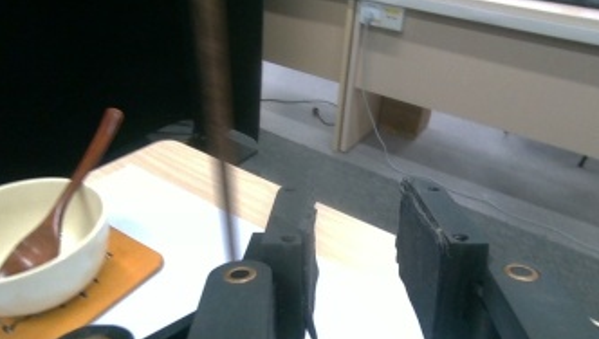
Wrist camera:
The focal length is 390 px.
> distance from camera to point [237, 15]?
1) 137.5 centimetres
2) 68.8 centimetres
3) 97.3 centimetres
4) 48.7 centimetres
1
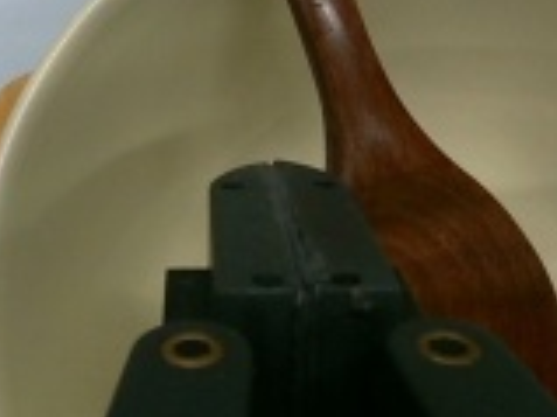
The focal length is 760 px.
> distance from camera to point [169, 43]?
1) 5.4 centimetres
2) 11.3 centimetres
2
